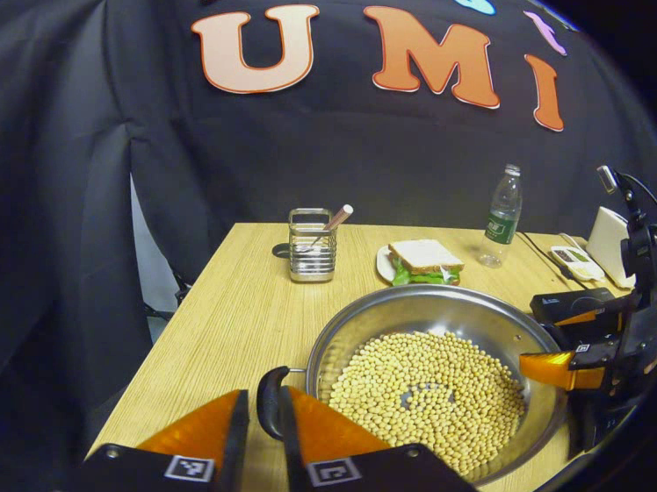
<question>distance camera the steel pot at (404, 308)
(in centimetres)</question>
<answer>around 30.6cm</answer>
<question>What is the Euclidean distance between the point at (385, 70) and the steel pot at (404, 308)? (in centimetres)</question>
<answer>around 55.3cm</answer>
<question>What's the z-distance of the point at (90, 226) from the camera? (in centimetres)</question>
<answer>around 47.7cm</answer>
